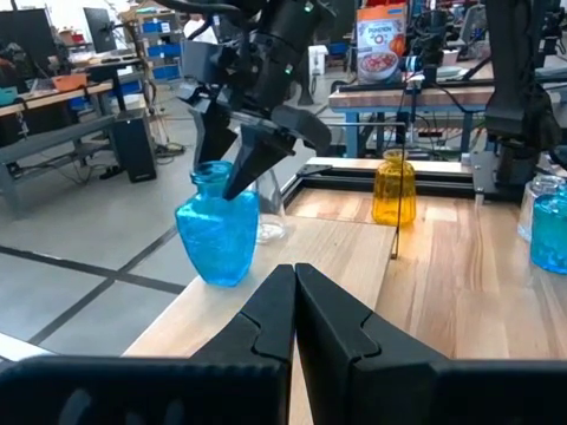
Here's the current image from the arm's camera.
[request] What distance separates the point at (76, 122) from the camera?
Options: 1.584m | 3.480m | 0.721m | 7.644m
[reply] 3.480m
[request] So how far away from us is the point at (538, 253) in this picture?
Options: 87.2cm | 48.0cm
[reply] 48.0cm
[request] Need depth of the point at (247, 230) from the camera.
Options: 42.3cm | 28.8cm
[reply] 42.3cm
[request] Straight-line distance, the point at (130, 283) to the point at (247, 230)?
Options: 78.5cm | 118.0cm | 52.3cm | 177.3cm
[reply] 177.3cm
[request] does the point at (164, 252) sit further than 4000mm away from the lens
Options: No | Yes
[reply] No
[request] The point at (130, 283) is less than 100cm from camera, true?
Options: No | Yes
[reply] No
